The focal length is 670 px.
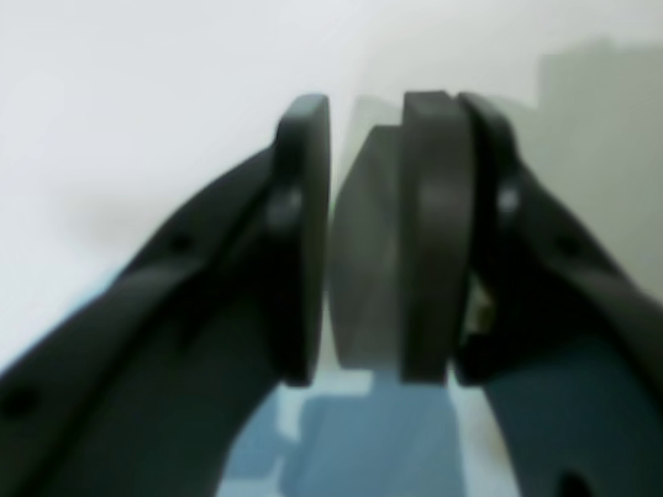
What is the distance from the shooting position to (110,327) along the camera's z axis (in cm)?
7.4

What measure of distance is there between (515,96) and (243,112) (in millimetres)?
55

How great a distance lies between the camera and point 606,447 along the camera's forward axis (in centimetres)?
7.2

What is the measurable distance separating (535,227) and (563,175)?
0.184ft

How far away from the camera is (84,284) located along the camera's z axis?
0.137 metres

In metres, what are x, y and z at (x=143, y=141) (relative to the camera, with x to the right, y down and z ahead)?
(-0.036, -0.021, 0.132)

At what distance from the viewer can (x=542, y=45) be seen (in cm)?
13.2

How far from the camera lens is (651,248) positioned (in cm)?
14.2

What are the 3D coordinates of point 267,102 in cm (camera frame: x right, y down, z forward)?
(-1.2, -2.9, 13.2)

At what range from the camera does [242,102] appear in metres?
0.132

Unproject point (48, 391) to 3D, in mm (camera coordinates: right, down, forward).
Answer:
(-26, 13, 67)

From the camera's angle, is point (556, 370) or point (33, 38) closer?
point (556, 370)

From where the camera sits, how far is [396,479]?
15.0 centimetres

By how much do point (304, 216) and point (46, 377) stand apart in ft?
0.116

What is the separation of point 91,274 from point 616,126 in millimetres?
111

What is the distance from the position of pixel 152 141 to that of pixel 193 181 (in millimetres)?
11

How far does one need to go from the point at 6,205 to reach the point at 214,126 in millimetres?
42

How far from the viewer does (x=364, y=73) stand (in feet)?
0.431

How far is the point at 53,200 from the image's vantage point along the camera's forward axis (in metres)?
0.134
